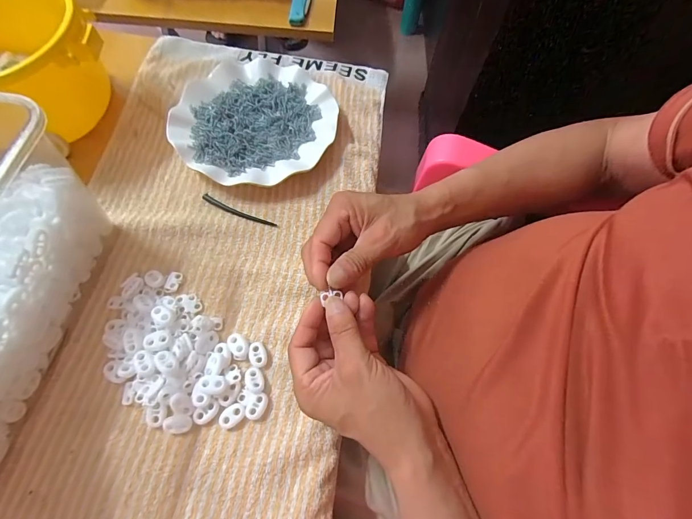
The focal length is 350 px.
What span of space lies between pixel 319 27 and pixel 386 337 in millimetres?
459

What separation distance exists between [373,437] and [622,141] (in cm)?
35.1

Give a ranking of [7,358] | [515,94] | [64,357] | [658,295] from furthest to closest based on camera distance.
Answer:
1. [515,94]
2. [64,357]
3. [7,358]
4. [658,295]

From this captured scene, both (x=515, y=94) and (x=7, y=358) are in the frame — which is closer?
(x=7, y=358)

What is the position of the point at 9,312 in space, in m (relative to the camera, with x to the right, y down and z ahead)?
(-0.236, 0.037, 0.243)

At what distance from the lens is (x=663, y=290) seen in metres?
0.20

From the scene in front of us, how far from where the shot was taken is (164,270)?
34.2 centimetres

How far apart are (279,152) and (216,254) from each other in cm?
13.8

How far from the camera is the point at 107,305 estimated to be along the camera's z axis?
0.32 metres

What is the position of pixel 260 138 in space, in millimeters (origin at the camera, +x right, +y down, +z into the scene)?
(-99, -141, 401)

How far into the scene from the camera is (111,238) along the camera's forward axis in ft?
1.14

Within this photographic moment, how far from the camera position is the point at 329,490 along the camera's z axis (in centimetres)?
27.7

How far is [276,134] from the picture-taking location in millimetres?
404

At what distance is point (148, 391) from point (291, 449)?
0.13 metres

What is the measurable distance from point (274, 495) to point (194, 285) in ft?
0.64

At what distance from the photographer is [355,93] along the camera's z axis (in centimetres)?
44.8

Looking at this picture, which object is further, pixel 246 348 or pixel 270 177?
pixel 270 177

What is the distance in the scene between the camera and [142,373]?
287 mm

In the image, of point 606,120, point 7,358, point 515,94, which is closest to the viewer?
point 7,358

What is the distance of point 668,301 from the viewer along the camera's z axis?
0.629 feet

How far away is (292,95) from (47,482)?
0.44 meters

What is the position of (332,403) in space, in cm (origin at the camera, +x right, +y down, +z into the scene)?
(-1.0, 10.2, 24.4)
